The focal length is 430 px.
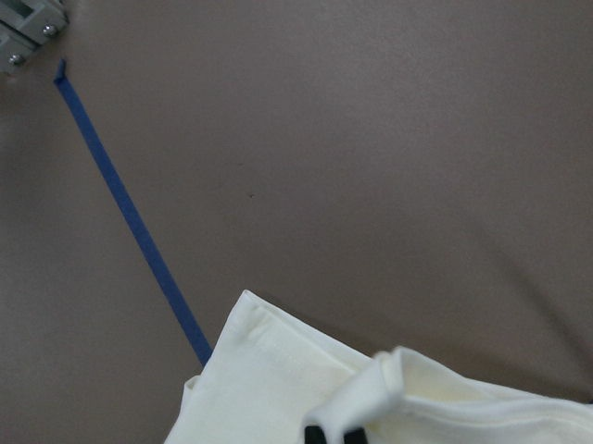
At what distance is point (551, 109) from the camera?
21.4 cm

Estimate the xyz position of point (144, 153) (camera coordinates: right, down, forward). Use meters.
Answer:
(-0.100, -0.044, 0.279)

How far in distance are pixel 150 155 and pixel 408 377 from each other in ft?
0.66

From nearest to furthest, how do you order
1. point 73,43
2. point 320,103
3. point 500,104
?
1. point 500,104
2. point 320,103
3. point 73,43

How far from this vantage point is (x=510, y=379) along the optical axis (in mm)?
204

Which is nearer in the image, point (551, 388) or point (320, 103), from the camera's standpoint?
point (551, 388)

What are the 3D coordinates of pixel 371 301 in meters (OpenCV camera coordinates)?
(0.039, 0.043, 0.227)

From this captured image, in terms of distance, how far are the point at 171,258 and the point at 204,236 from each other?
0.03m

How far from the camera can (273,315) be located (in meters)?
0.24

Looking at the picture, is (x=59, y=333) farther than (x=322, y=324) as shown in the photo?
Yes

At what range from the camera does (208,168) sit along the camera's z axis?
26.5 cm

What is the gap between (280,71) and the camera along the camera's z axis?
26.0 centimetres

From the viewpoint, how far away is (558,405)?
180 mm

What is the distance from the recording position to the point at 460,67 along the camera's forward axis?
0.752ft

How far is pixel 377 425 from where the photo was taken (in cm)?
17.3

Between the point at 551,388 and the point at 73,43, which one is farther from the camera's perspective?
the point at 73,43

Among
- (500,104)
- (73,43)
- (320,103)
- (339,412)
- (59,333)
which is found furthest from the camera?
(73,43)

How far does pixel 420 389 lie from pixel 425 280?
0.06 meters

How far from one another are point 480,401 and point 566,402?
0.115ft

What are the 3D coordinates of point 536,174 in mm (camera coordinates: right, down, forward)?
(119, -23, 212)

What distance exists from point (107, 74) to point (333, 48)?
15.8 centimetres

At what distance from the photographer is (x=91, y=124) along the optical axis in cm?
29.3

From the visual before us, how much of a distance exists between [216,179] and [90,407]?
0.16 m
